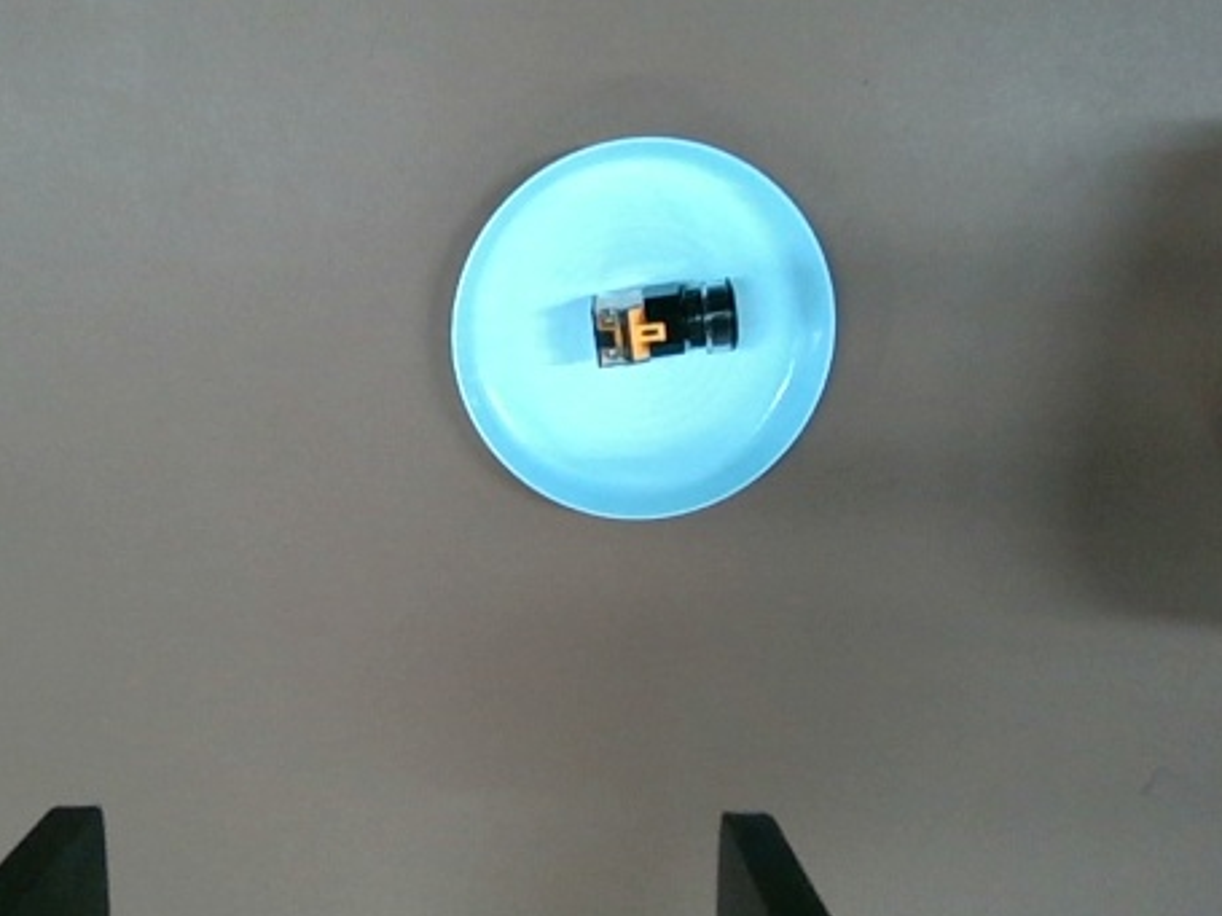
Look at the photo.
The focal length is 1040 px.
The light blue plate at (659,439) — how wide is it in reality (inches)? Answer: 7.3 inches
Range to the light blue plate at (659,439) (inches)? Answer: 21.0 inches
